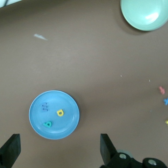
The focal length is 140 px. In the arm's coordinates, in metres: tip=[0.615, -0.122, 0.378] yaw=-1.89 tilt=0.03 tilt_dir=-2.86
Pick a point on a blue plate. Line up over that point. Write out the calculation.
Blue plate: pixel (65, 126)
Going straight down, the gripper lands at: (65, 89)
Gap right in the picture ≈ -0.002 m
Gap up in the picture ≈ -0.150 m
Picture right, in the arm's axes = (cos(yaw), sin(yaw)) = (cos(-1.89), sin(-1.89)) = (-0.314, -0.949)
Picture up, in the arm's axes = (-sin(yaw), cos(yaw)) = (0.949, -0.314)
Move = gap right * picture right + gap up * picture up = -0.002 * (-0.314, -0.949) + (-0.150) * (0.949, -0.314) = (-0.142, 0.049) m
New position = tip + move = (0.615, -0.122) + (-0.142, 0.049) = (0.473, -0.073) m
Length of the move = sqrt((-0.142)^2 + 0.049^2) = 0.150 m
Lined up to begin with (within 0.02 m)? 0.150 >= 0.02, so no
